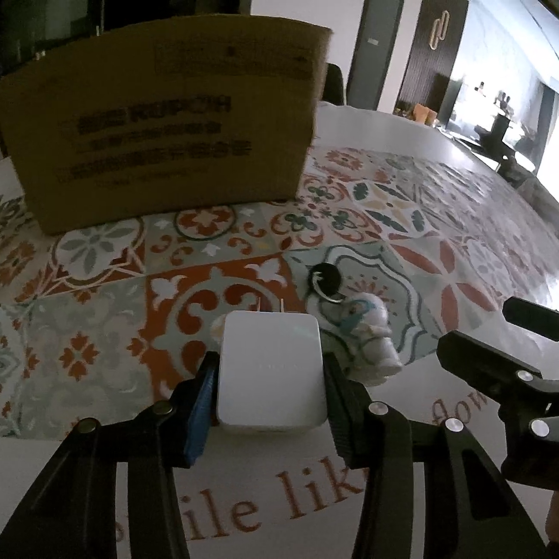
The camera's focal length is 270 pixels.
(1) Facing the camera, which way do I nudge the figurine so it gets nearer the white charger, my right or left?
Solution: Right
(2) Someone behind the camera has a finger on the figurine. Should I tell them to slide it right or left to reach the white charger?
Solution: Left
